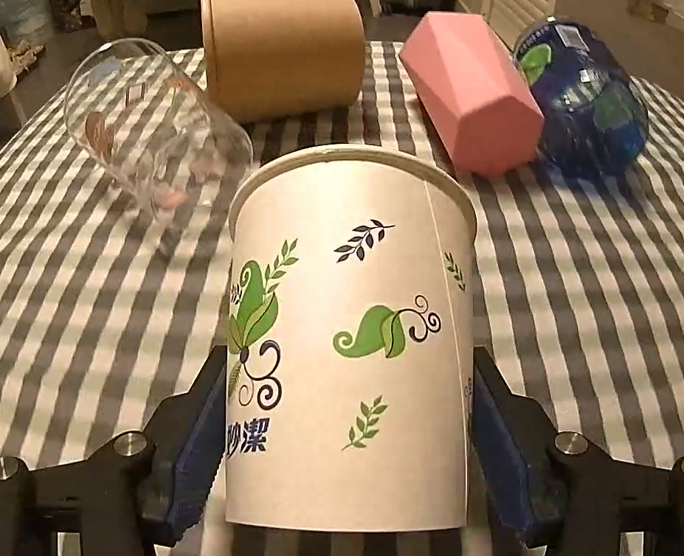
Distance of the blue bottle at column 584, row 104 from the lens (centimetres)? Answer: ~19.8 centimetres
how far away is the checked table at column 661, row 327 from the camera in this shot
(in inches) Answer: ~6.4 inches
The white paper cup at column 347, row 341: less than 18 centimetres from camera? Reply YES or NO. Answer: YES
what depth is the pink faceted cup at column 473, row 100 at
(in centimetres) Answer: ~19.9 centimetres
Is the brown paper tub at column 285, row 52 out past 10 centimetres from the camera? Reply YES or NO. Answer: YES
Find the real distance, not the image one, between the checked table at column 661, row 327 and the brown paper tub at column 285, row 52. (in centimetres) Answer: ~22.7 centimetres
